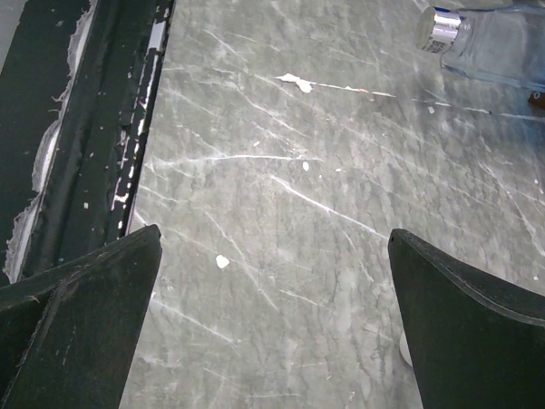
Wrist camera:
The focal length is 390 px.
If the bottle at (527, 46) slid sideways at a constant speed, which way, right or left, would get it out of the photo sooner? right
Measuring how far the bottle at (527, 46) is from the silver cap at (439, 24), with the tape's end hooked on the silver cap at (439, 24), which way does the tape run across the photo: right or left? right
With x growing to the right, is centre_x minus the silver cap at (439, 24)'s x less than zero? yes
